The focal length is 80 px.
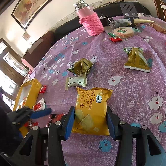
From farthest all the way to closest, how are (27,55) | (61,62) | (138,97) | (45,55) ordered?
(27,55) → (45,55) → (61,62) → (138,97)

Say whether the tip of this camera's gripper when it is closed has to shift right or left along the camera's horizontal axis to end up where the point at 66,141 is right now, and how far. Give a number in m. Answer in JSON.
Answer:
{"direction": "left", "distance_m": 0.047}

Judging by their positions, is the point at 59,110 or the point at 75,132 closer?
the point at 75,132

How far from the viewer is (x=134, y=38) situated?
0.170 m

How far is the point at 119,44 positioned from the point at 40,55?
1516 millimetres

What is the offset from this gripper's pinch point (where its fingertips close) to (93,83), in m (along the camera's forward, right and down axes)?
(0.037, 0.011, -0.044)

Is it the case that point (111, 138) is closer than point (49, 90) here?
Yes

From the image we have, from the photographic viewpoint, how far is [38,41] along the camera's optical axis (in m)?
1.224

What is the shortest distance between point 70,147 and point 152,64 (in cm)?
23.0

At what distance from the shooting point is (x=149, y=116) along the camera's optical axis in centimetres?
7.6

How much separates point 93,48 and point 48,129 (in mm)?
243

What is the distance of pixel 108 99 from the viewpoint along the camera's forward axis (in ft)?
0.420

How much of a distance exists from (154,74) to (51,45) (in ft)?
5.921

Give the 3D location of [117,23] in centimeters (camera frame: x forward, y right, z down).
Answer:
(23.1, 13.1, -24.6)

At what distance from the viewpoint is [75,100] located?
0.165 meters

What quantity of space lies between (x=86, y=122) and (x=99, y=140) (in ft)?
0.134

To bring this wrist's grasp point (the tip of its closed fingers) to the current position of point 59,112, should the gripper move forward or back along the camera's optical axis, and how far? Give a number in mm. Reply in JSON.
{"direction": "forward", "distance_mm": 43}

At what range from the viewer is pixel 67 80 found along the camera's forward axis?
0.198m

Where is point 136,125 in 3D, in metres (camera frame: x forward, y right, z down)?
(0.081, 0.075, 0.060)

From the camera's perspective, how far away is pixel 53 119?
0.504 ft

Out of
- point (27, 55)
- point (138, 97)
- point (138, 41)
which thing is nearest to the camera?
point (138, 97)

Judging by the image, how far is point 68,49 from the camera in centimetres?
32.4

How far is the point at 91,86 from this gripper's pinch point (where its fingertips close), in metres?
0.052

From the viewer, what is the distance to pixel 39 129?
6.2 cm

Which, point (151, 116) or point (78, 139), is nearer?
point (151, 116)

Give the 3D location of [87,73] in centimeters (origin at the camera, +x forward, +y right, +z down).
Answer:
(17.2, 0.9, -2.2)

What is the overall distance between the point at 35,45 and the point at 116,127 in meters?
1.651
